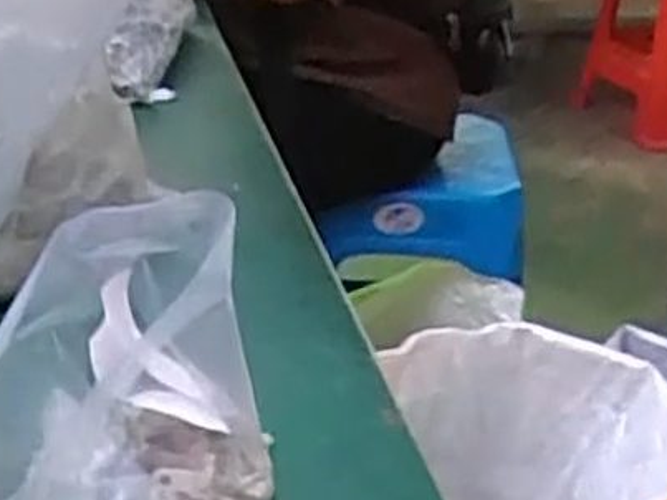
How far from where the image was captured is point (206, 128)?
845 millimetres

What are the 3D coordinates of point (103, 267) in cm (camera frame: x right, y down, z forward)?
(-8.4, 0.6, 41.8)

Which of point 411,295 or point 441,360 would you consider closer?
point 441,360

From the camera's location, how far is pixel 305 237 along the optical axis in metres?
0.73

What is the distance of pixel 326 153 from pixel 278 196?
18.03 inches

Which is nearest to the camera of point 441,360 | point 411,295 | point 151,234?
point 151,234

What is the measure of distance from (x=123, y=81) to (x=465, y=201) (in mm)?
540

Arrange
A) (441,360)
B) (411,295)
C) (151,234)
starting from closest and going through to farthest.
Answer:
1. (151,234)
2. (441,360)
3. (411,295)

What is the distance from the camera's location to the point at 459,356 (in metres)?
0.72

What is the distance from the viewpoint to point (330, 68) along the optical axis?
118.5cm

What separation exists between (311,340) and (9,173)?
17.0 centimetres

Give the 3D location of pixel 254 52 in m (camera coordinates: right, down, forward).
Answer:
(-0.086, -0.213, 1.235)

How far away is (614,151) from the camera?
2220 millimetres

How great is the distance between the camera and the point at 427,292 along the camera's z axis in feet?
2.73

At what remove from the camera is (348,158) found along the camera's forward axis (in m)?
1.24

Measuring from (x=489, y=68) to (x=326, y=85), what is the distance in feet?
0.58

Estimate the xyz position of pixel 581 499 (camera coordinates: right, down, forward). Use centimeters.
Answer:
(15.7, 15.8, 71.6)

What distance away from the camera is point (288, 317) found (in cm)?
60.7

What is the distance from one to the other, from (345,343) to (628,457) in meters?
0.23

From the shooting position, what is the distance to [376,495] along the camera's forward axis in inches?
19.04

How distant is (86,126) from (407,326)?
317mm
